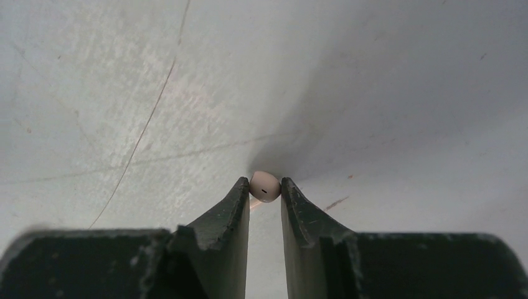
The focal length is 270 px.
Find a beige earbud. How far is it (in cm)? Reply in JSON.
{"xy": [264, 185], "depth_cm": 14.7}
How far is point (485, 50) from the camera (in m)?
0.10
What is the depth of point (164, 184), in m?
0.17
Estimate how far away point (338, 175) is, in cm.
14.7
